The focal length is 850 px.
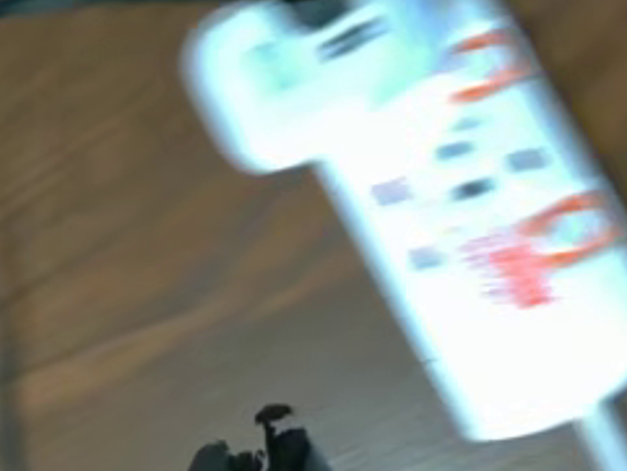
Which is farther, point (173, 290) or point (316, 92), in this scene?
point (173, 290)

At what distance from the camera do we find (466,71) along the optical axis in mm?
251

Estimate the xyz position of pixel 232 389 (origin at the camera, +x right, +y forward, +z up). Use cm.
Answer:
(-3.0, 30.5, -5.5)

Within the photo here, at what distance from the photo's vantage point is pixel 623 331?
24.8cm

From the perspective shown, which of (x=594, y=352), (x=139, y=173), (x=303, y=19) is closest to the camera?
(x=303, y=19)

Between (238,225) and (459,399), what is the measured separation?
94 mm

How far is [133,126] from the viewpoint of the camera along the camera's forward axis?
0.304m

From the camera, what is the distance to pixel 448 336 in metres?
0.259

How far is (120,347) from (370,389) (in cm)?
9.4

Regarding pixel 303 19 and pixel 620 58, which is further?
pixel 620 58

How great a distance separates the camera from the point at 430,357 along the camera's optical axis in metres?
0.286

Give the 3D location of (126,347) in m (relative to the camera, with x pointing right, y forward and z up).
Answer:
(-0.071, 0.313, -0.042)

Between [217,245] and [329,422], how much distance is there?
73 mm

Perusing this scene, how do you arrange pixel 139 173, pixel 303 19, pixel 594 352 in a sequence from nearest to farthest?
1. pixel 303 19
2. pixel 594 352
3. pixel 139 173

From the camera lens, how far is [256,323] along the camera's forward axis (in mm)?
300

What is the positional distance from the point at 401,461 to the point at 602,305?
0.089 m

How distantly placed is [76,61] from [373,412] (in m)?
0.166

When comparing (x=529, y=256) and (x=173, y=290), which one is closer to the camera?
(x=529, y=256)

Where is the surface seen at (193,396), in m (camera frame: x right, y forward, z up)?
(-0.044, 0.309, -0.059)

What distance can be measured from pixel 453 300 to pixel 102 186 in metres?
0.136

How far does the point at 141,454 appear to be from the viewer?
316 mm

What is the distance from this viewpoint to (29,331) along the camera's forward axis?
0.323 m

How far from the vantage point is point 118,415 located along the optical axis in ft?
1.041
